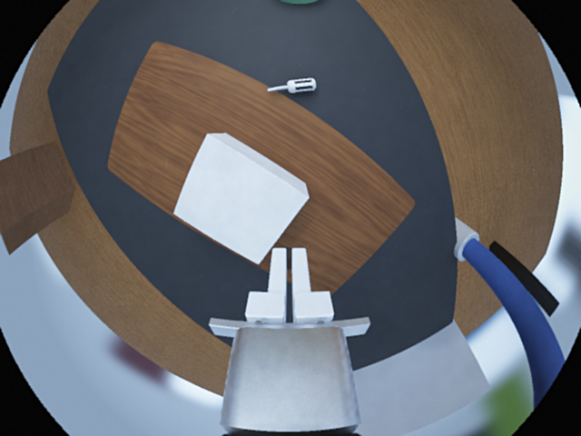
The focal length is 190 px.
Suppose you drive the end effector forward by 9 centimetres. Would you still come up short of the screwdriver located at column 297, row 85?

Yes

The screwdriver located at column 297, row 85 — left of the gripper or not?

No

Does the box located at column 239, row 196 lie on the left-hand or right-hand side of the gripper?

Left

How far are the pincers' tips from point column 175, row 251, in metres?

Around 0.332 metres

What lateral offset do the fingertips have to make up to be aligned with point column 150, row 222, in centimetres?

30.8 centimetres left

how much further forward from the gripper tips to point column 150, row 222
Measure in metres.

Around 0.167 metres

